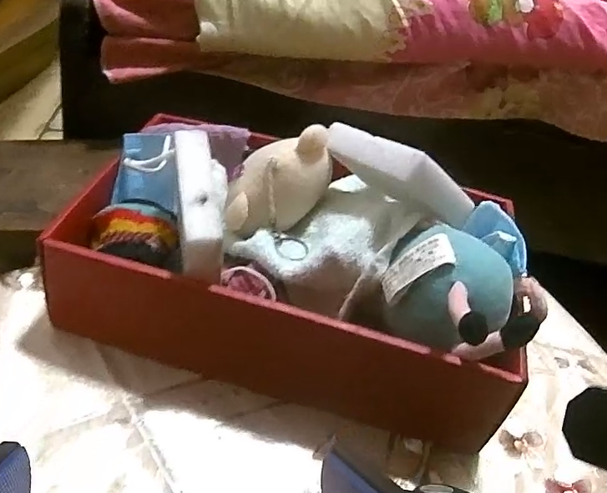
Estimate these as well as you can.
Question: Distance between the teal plush at <442, 282> and the surface at <292, 336> please
Roughly is fine.
Answer: Somewhere around 3 inches.

Question: Estimate how far from the lens the red box at <265, 335> is. Roughly is fine.
Answer: The camera is 13 inches from the red box at <265, 335>.

Question: Give the depth of the flowered tabletop at <98, 419> relative to the camera. Roughly is fine.
Answer: It's about 13 inches away.

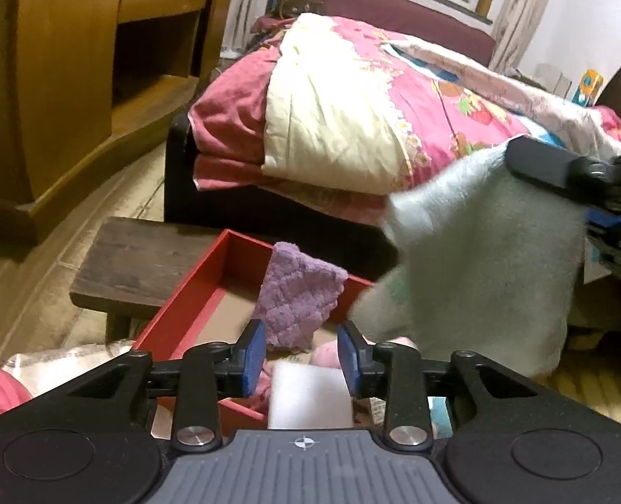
Question: Distance between the dark wooden stool at <141, 263> and the wooden cabinet at <39, 80> please
Roughly is fine.
Answer: Somewhere around 17 inches.

Question: Estimate how far from the lens the red box at <189, 306> is. Roughly is fine.
Answer: The camera is 13 inches from the red box at <189, 306>.

Question: Give the depth of the pink quilt at <382, 114> relative to the camera. Roughly is fine.
Answer: It's about 17 inches away.

